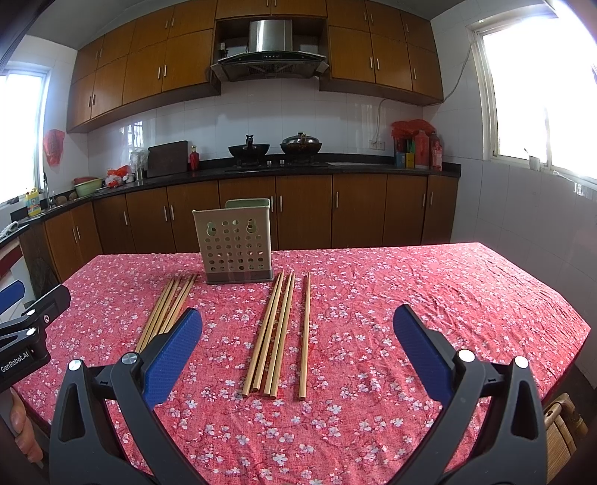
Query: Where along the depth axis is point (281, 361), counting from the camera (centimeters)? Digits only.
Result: 24.7
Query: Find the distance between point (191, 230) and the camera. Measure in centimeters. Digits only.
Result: 150.2
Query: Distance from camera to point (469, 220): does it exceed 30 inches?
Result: Yep
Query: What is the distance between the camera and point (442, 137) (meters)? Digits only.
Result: 1.721
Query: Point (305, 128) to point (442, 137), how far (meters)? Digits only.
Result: 1.318
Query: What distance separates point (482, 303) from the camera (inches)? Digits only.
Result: 12.2
